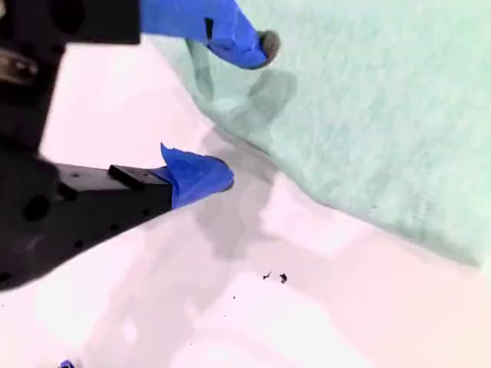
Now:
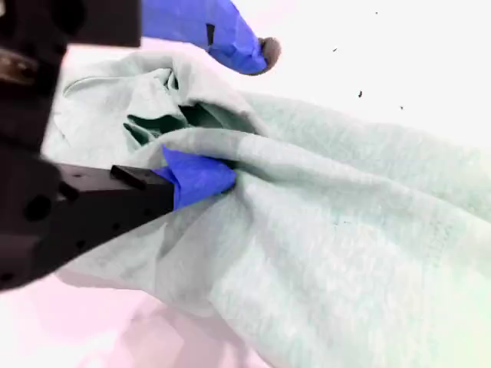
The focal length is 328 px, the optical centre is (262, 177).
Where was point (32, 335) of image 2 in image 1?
[76, 125]
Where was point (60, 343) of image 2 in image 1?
[104, 133]
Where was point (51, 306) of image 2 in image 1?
[91, 100]
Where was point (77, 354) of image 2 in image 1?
[121, 142]
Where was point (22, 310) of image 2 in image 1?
[64, 104]
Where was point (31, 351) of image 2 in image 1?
[77, 139]
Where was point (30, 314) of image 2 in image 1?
[72, 107]
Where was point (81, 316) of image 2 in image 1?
[122, 110]
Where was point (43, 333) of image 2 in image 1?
[87, 124]
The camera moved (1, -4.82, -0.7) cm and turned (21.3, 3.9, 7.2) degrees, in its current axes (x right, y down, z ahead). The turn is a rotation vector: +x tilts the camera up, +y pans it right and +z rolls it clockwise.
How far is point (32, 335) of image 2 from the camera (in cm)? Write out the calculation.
Same point in image 1: (76, 125)
Lens distortion: too large to triangulate
Estimated depth ≈ 20.6 cm
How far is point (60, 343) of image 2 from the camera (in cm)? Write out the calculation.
Same point in image 1: (104, 133)
Lens distortion: too large to triangulate
Estimated depth ≈ 19.3 cm
